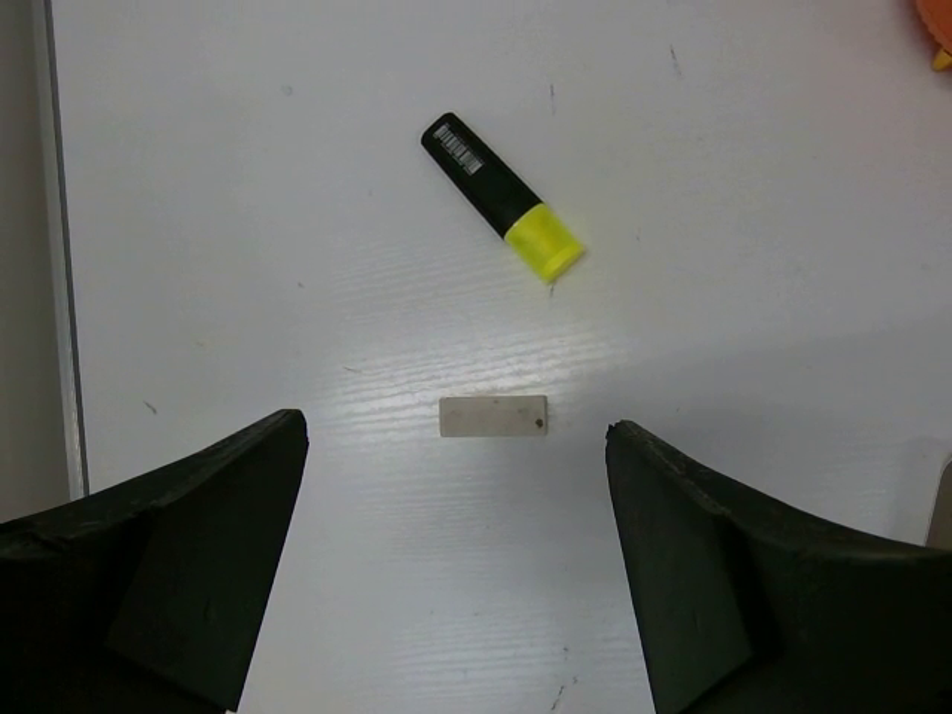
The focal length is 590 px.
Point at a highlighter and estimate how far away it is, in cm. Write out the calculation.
Position in the image: (516, 214)
Opposite edges: (429, 127), (568, 266)
Size in the image = √((568 − 429)² + (266 − 127)²) = 197 px
True size ≈ 10.5 cm
Distance = focal length × true size ÷ size in the image = 590 × 10.5 ÷ 197 = 31.4 cm
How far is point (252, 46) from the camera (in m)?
0.345
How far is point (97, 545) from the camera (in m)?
0.070
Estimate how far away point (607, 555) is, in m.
0.293
